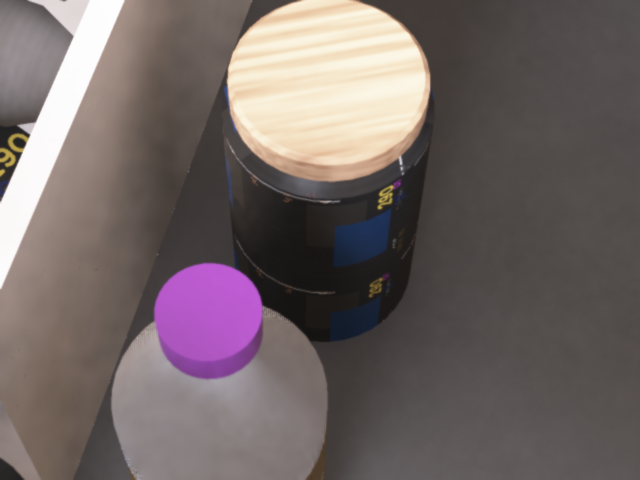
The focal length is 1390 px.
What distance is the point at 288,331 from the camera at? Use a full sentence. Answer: The depth of the point at 288,331 is 437 mm.
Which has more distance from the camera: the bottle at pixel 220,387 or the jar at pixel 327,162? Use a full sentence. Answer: Out of the jar at pixel 327,162 and the bottle at pixel 220,387, the one further from the camera is the jar.
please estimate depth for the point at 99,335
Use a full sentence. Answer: From the viewpoint of this photo, the point at 99,335 is 563 mm away.
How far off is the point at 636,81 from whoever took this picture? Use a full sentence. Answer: From where the picture was taken, the point at 636,81 is about 677 mm away.
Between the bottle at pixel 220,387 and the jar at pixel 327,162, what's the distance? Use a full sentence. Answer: In the real scene, the bottle at pixel 220,387 and the jar at pixel 327,162 are separated by 109 mm, point to point.
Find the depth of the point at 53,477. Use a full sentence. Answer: Measured from the camera, the point at 53,477 is 547 mm away.
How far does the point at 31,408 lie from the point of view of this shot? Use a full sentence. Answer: Seen from the camera, the point at 31,408 lies at a depth of 495 mm.
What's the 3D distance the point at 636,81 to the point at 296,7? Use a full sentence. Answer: The point at 296,7 lies at a distance from the point at 636,81 of about 235 mm.
